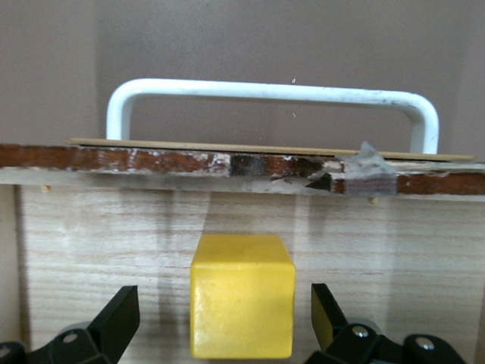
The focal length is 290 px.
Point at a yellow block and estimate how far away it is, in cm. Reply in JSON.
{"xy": [243, 274], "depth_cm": 13.4}
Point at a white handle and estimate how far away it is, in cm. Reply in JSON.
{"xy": [420, 110], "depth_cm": 14.7}
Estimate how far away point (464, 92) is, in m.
0.28
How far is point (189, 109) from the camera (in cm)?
27.9
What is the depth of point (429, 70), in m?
0.28
